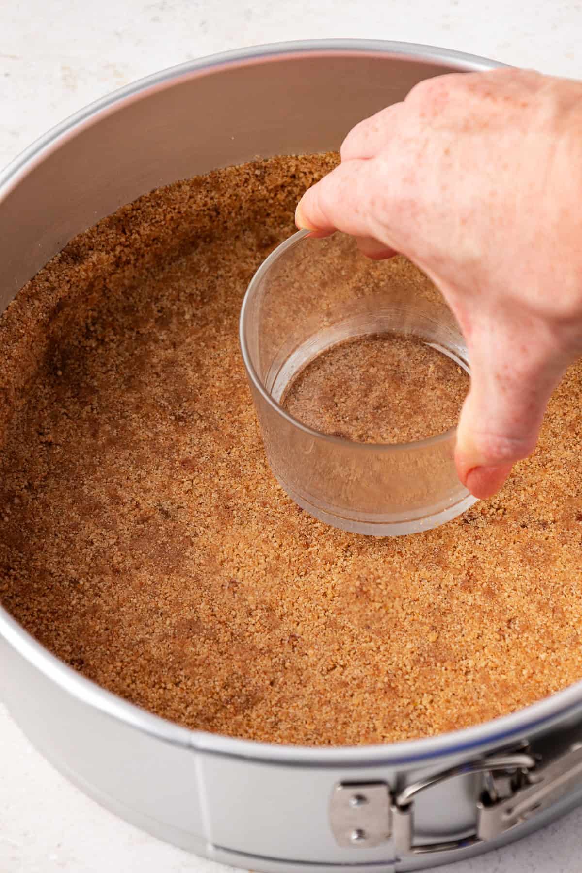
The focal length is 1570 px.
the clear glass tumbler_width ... 7.1cm
